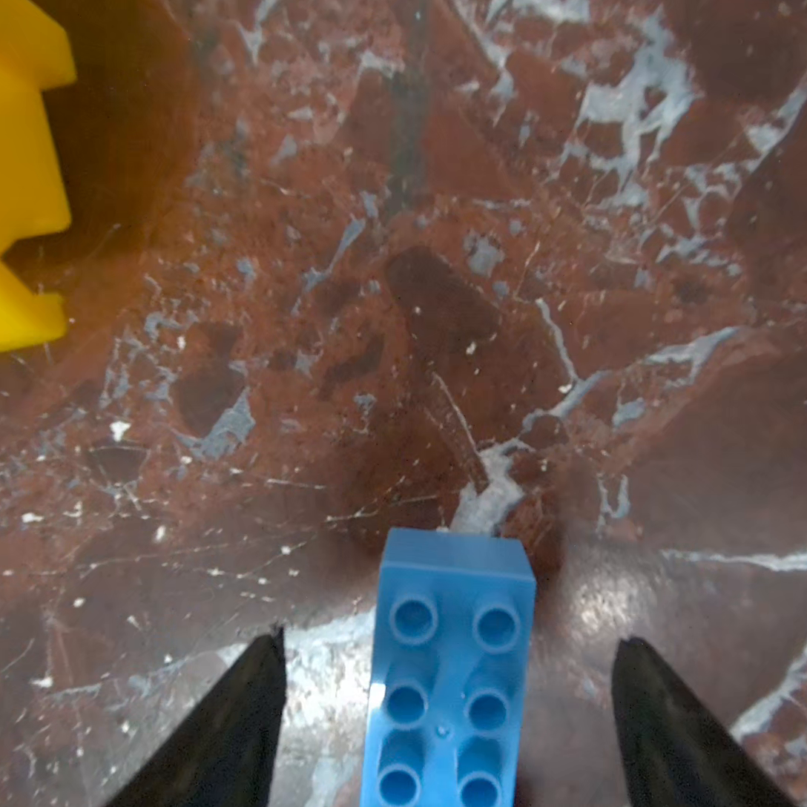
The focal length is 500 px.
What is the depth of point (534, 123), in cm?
11.3
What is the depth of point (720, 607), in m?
0.121
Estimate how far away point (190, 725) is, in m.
0.070
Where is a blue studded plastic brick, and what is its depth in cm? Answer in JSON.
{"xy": [458, 582], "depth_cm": 10.0}
